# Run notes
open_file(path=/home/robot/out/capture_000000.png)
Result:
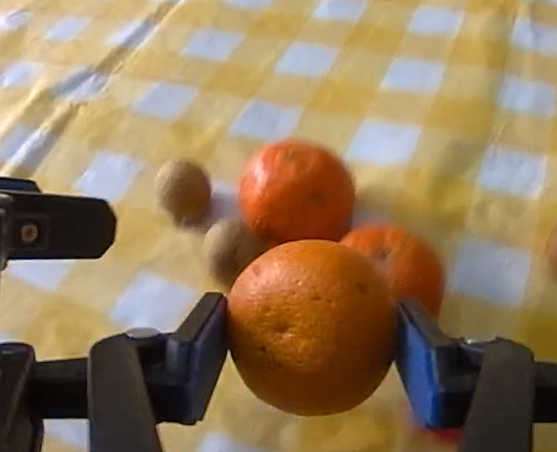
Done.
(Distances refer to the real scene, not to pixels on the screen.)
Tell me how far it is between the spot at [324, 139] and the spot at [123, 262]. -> Approximately 111 millimetres.
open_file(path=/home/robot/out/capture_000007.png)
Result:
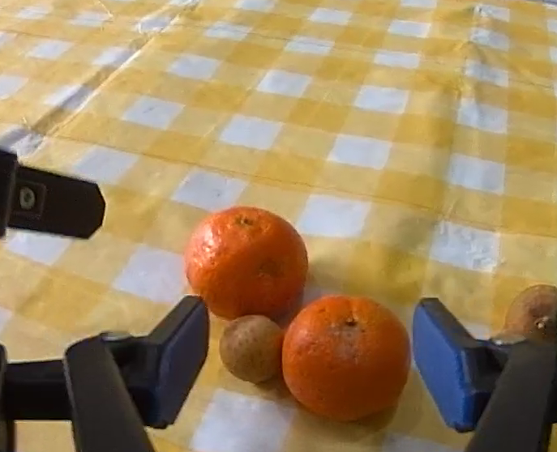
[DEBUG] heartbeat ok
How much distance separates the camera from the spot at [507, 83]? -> That's 373 millimetres.
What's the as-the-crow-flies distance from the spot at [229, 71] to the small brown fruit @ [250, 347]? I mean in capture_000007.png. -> Close to 229 millimetres.
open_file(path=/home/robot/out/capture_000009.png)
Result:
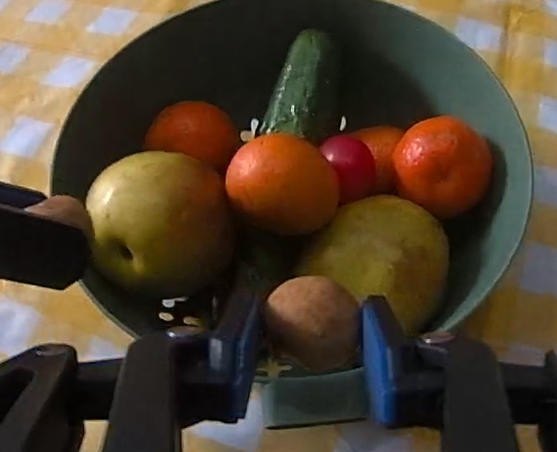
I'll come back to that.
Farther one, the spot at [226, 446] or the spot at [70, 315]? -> I'd go with the spot at [70, 315].
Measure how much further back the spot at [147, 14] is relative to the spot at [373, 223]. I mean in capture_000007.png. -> The spot at [147, 14] sits 185 millimetres further back.
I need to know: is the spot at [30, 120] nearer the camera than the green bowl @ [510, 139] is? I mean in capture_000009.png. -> No
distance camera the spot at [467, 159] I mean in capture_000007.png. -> The camera is 312 millimetres from the spot at [467, 159].
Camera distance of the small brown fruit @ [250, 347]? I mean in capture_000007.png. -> About 205 millimetres.
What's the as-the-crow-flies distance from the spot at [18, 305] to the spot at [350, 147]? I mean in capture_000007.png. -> Best guess: 186 millimetres.
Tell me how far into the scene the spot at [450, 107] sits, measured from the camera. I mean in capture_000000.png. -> 292 millimetres from the camera.
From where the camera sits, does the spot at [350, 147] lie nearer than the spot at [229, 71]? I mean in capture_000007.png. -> Yes
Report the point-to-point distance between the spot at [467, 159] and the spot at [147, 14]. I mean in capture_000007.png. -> 288 millimetres or so.
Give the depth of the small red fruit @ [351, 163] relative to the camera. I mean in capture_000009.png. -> It's roughly 253 millimetres from the lens.
